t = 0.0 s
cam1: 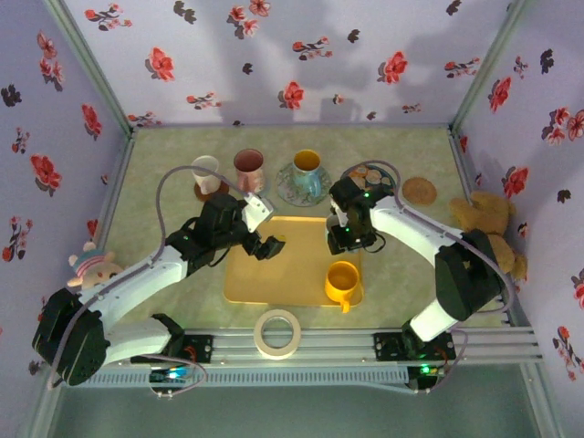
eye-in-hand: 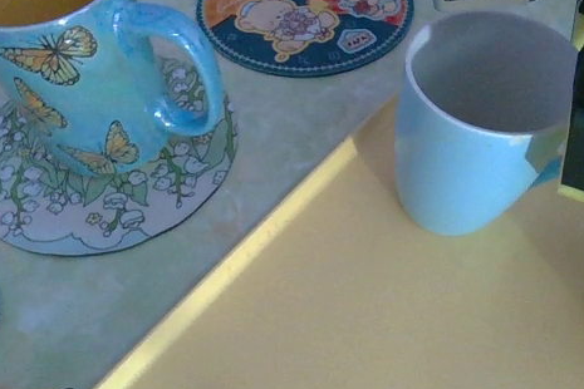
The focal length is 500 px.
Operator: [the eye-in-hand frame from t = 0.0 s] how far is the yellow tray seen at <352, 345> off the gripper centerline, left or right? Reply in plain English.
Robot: 1.7 centimeters right, approximately.
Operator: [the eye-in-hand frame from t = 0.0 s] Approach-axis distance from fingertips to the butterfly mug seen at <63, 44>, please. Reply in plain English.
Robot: 17.5 centimeters ahead.
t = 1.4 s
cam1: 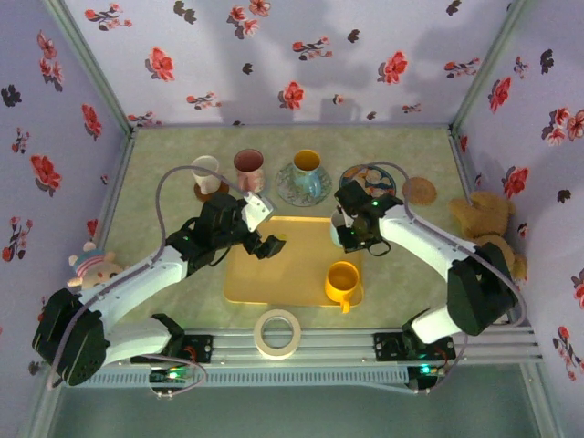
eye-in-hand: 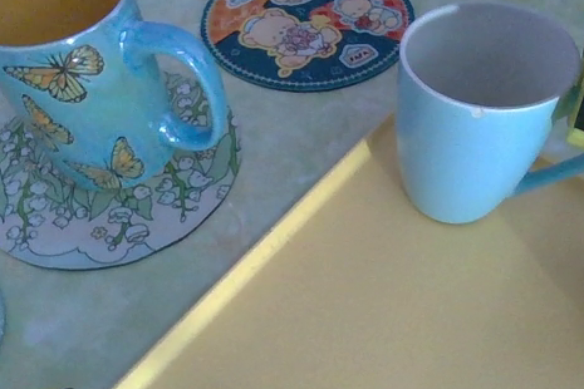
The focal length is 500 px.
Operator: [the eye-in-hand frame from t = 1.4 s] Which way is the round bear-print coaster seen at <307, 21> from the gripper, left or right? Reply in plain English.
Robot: I'd say left.
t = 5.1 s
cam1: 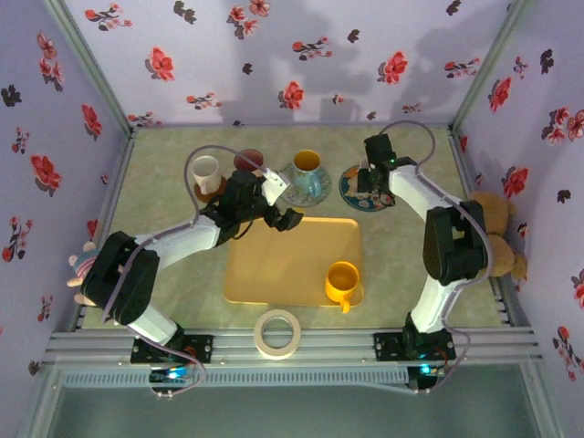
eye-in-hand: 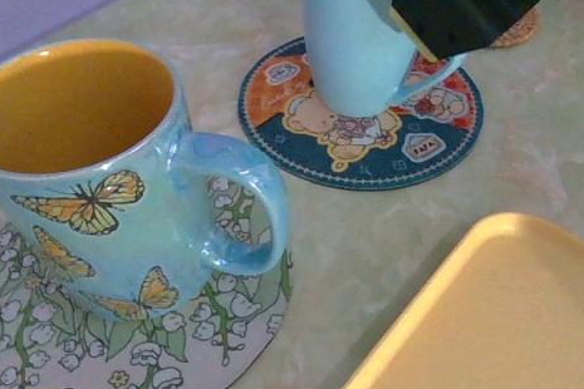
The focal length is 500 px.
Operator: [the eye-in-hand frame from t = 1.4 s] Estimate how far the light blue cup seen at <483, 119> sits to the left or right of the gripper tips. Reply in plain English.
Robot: 7.3 centimeters right, approximately.
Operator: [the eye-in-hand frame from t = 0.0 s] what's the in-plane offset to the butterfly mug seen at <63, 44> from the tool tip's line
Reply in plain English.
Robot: I'd say 12.3 centimeters left and 3.7 centimeters up.
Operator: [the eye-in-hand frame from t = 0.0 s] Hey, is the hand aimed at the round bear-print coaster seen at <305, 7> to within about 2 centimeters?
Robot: No.
